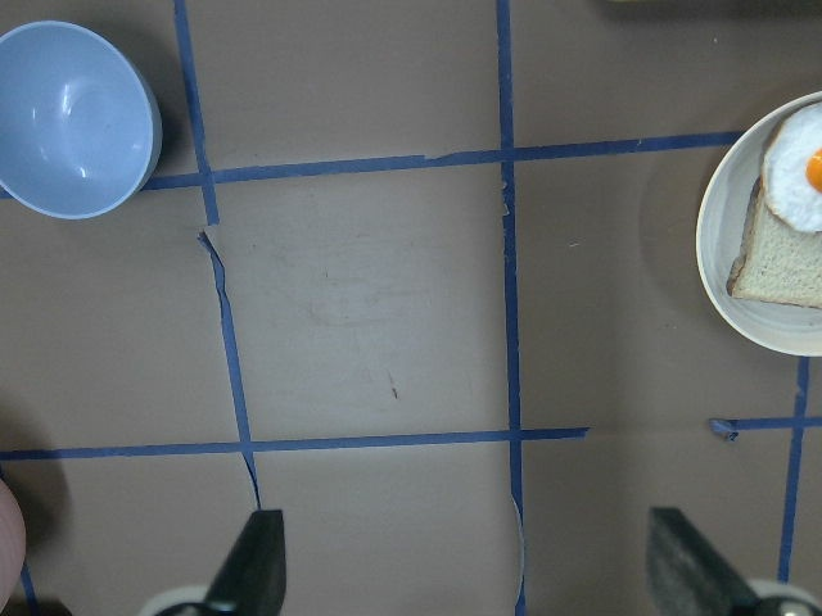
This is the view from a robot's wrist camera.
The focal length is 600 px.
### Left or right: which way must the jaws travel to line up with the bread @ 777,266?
right

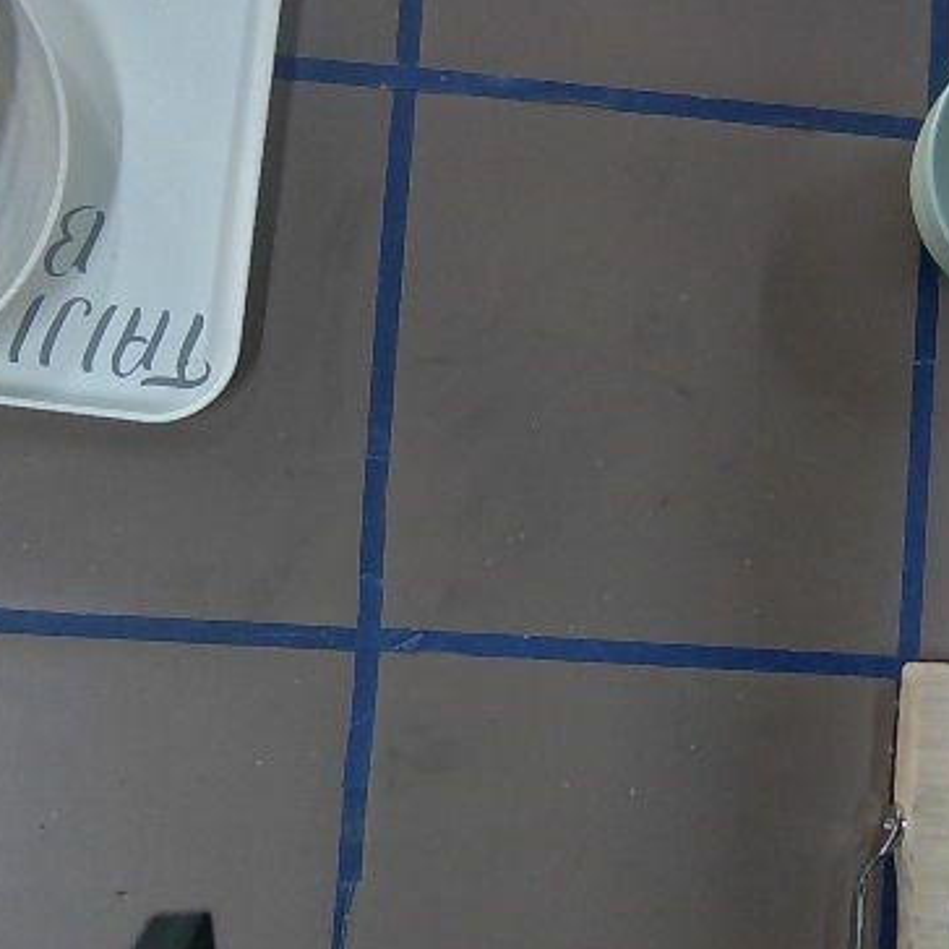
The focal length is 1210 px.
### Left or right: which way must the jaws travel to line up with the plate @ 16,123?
left

